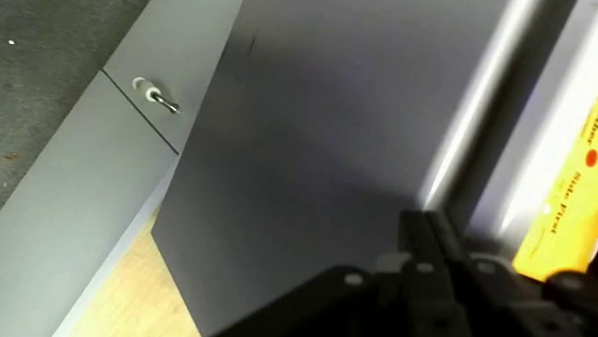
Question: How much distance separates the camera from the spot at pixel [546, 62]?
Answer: 14.8 cm

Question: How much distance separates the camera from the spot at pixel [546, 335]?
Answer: 9.0 cm

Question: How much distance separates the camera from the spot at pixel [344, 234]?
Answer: 18.9 cm

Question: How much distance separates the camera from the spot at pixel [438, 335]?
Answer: 8.9 cm

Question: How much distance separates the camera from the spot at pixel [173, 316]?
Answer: 50.0 cm

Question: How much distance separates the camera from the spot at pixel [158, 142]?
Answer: 59.5 cm

